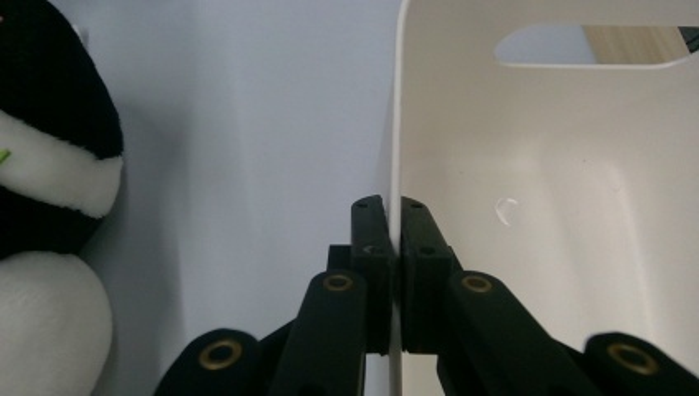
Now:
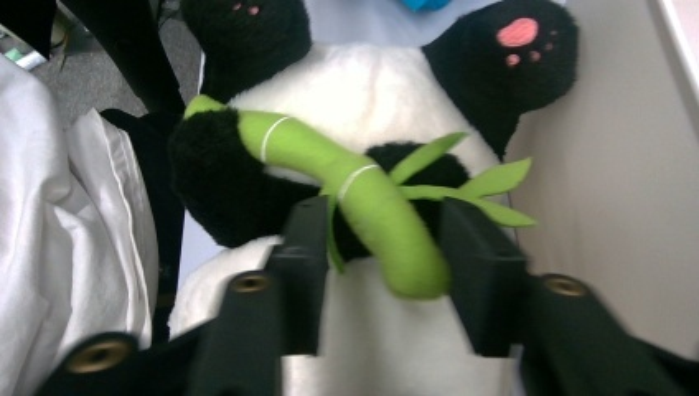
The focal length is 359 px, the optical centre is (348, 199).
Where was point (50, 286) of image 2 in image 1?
out of view
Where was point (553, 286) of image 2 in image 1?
on the gripper
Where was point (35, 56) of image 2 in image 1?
out of view
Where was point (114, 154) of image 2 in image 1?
out of view
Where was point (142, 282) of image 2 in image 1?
out of view
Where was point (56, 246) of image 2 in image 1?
out of view
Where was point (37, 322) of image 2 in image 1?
out of view
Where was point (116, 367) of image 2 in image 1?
on the gripper
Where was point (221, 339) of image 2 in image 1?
on the gripper
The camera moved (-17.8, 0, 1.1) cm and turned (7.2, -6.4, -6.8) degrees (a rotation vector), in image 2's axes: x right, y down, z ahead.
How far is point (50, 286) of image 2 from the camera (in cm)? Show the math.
Match in image 1: out of view, so can't triangulate
Estimated depth ≈ 25.4 cm
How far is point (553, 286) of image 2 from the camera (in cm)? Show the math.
Match in image 1: it moves with the camera, so can't triangulate
Estimated depth ≈ 6.6 cm
